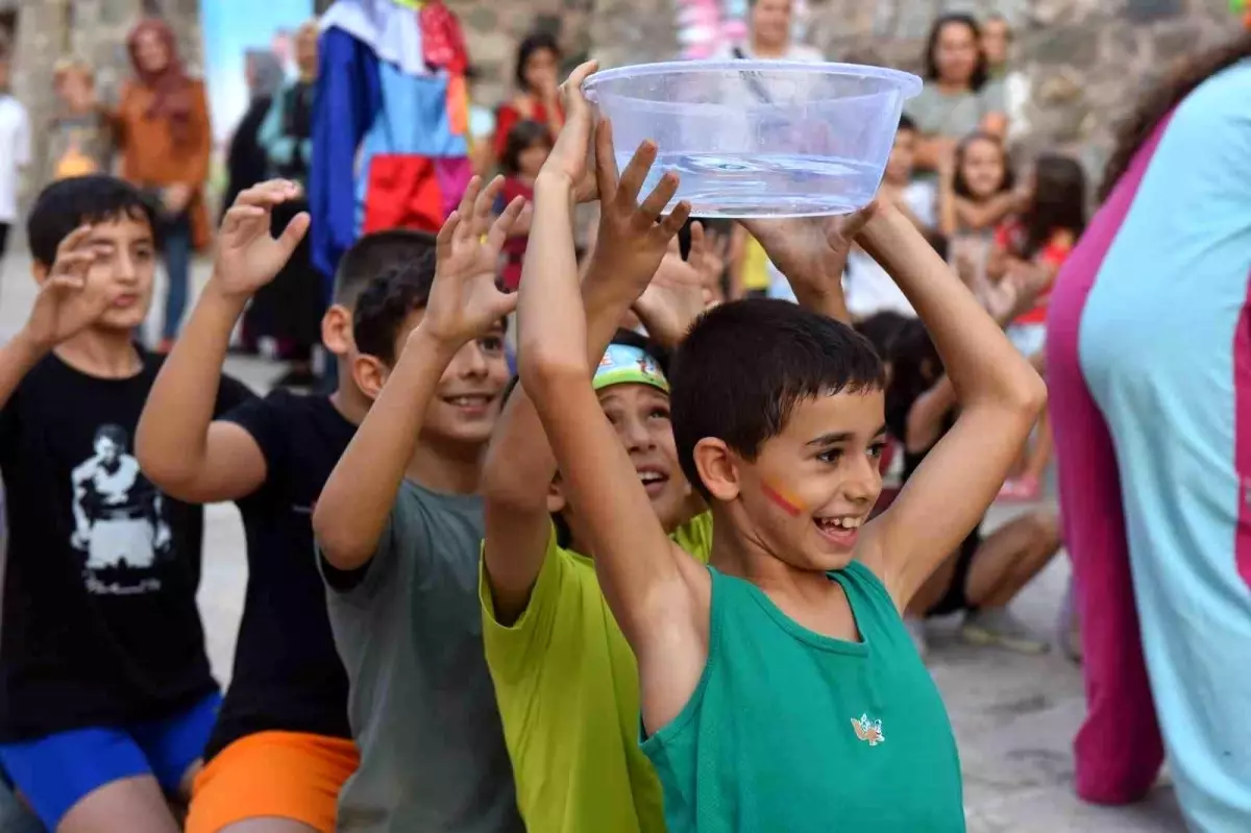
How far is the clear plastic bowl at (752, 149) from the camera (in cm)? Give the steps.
Edge pixels: (584, 90), (920, 90)
Real size ≈ 37.8 cm
Size in pixels = 920 - 584 = 336 px
Focal length ≈ 1580 px
Distance = focal length · real size / size in pixels = 1580 · 37.8 / 336 = 177.7 cm
